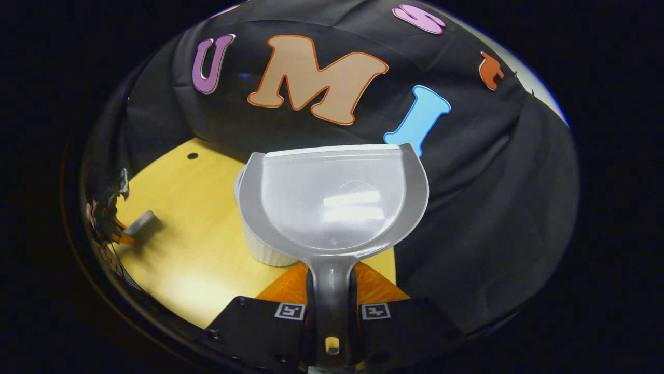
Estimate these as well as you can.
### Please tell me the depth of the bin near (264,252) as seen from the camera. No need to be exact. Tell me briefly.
Looks like 32cm.

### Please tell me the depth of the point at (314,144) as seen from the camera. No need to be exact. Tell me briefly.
Looks like 58cm.

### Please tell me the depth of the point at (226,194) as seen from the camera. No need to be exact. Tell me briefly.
Looks like 49cm.

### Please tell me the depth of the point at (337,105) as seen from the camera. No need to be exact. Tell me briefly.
Looks like 46cm.

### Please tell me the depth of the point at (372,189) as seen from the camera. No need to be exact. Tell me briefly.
Looks like 18cm.

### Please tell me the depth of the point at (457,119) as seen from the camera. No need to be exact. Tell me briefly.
Looks like 42cm.

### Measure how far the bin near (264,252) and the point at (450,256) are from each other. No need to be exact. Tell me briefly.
Just about 57cm.

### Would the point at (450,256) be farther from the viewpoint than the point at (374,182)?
yep

